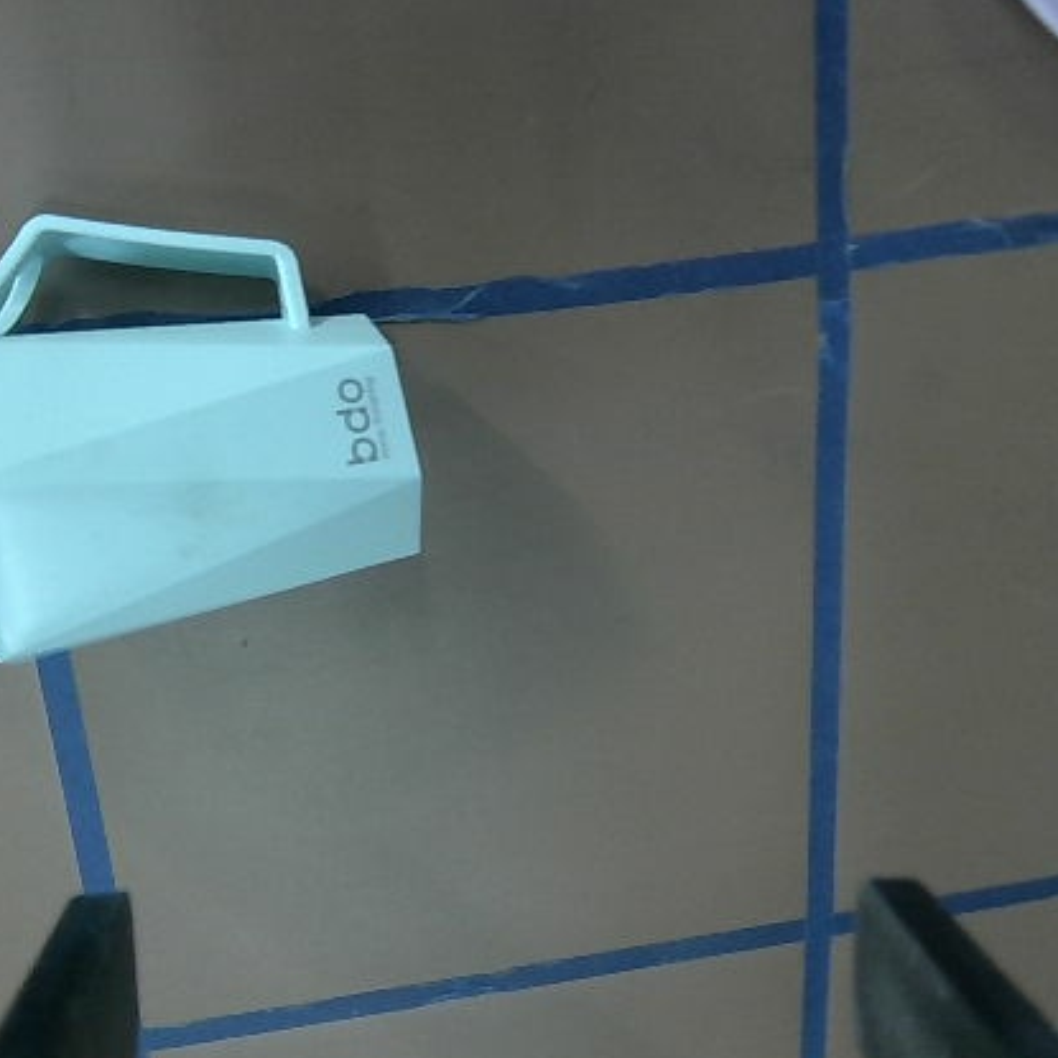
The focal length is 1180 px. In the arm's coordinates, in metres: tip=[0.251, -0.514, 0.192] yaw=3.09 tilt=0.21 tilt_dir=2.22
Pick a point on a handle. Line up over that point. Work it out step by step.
Handle: at (47, 235)
Going straight down, the gripper lands at: (372, 567)
Gap right in the image ≈ -0.077 m
Gap up in the image ≈ 0.082 m
Image right, in the arm's axes = (cos(yaw), sin(yaw)) = (cos(3.09), sin(3.09)) = (-0.999, 0.052)
Image up, in the arm's axes = (-sin(yaw), cos(yaw)) = (-0.052, -0.999)
Move = gap right · image right + gap up · image up = -0.077 · (-0.999, 0.052) + 0.082 · (-0.052, -0.999) = (0.073, -0.086) m
Target = tip + move = (0.251, -0.514) + (0.073, -0.086) = (0.324, -0.600) m
Distance to move = √(0.073² + (-0.086)²) = 0.113 m
Lined up already (within 0.02 m)? 0.113 ≥ 0.02, so no
